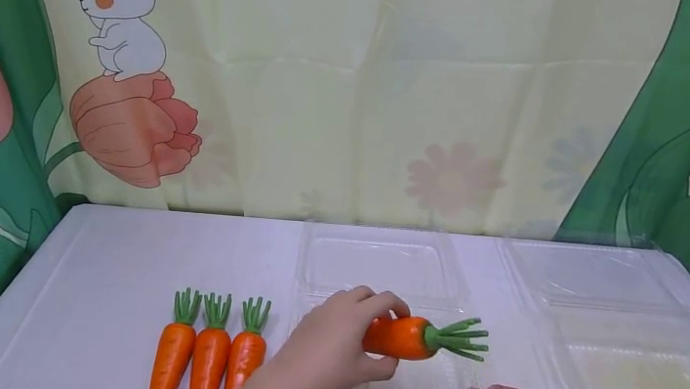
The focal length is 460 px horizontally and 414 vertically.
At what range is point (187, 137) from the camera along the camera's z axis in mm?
717

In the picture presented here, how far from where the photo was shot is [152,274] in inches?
27.04

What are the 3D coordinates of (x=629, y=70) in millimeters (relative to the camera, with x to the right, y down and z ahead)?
(368, -181, 629)

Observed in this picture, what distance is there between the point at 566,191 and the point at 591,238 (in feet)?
0.343

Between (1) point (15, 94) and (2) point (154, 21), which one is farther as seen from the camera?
(1) point (15, 94)

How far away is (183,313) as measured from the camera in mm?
615

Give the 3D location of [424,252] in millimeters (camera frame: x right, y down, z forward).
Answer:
(119, 96, 754)

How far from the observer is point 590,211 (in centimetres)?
78.0

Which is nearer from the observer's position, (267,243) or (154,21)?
(154,21)

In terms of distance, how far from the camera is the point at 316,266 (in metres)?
0.711

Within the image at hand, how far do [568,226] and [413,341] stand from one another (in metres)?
0.451

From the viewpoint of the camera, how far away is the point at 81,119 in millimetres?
657

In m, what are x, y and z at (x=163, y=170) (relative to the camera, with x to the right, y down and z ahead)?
(-0.313, -0.045, 0.754)

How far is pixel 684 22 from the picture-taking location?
0.575m

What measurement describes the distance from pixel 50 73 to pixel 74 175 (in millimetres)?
218

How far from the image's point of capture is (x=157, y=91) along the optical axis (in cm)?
66.1

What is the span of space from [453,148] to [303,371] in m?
0.434

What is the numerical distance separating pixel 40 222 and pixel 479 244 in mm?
709

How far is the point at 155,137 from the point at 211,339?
0.361 m

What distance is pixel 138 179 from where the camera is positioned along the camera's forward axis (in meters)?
0.747
